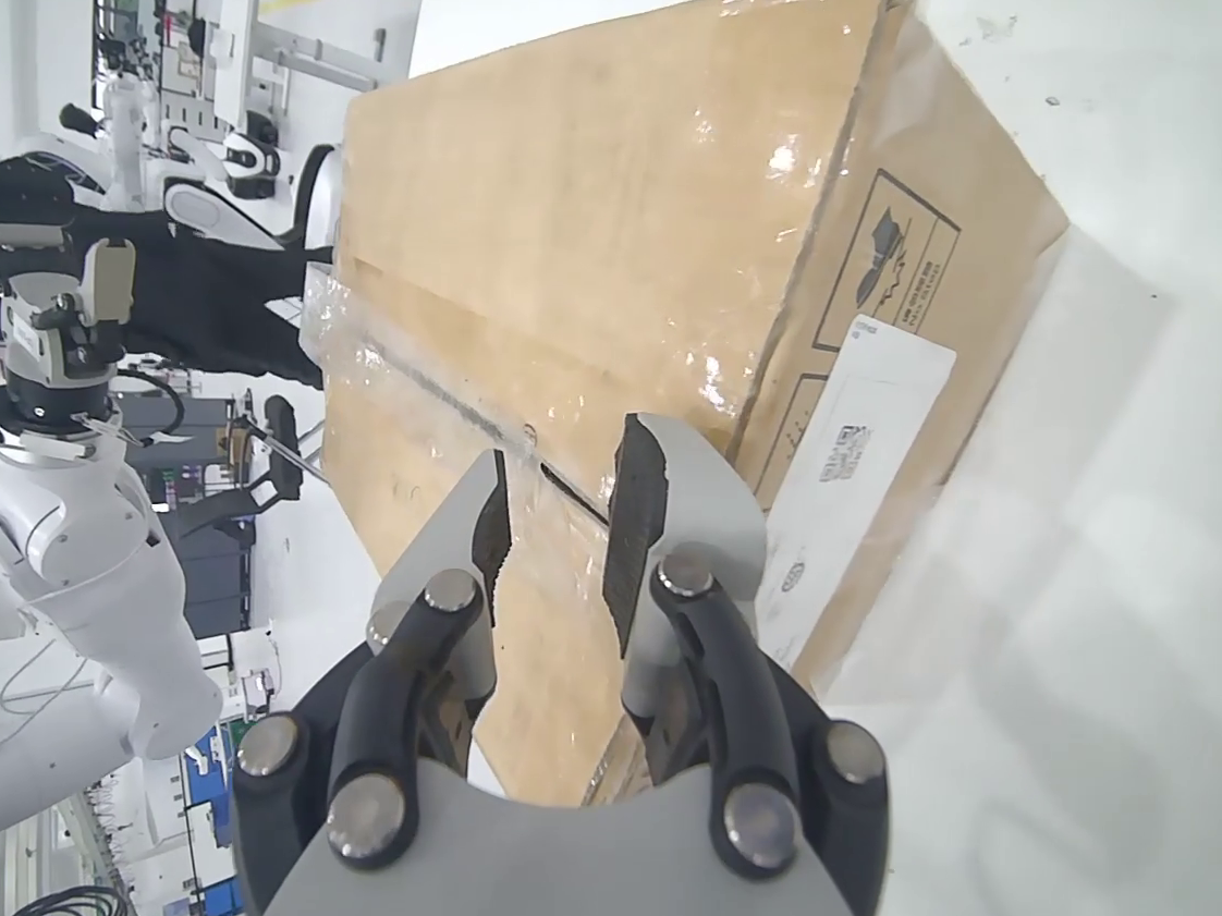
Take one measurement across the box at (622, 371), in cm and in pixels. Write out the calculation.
True size ~ 32.8 cm
Edges: (349, 513), (1026, 163)
Size in the image = sqrt((1026 - 349)**2 + (513 - 163)**2) = 762 px
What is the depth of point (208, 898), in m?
3.928
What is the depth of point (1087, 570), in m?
0.171
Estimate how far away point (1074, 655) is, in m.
0.175
